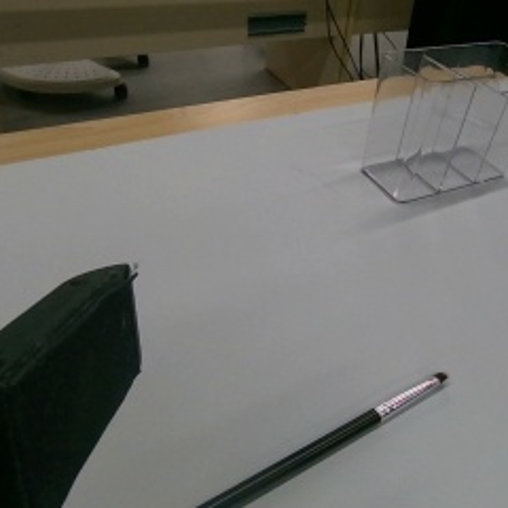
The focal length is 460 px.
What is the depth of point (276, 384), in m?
0.240
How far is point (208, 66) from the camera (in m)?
2.126
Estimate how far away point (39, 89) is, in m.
1.668
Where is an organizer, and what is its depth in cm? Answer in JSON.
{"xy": [454, 104], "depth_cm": 32.5}
